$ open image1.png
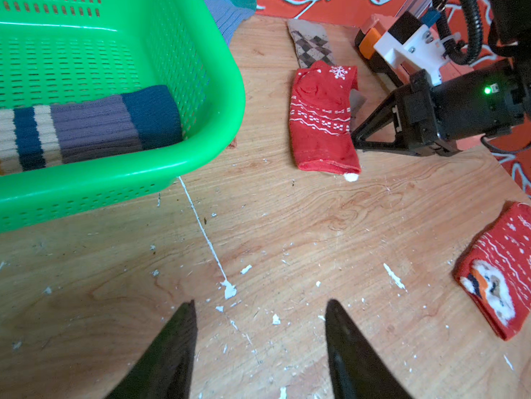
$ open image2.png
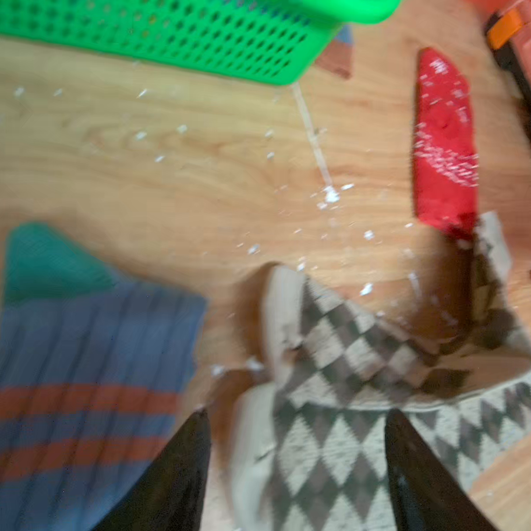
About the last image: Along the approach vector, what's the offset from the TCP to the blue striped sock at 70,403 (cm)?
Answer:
2.1 cm forward.
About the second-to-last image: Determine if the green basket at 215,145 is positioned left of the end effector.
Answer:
Yes.
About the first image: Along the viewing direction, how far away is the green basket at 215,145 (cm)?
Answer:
About 13.3 cm from the camera.
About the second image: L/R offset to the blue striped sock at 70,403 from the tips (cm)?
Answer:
Looks like 9.2 cm to the left.
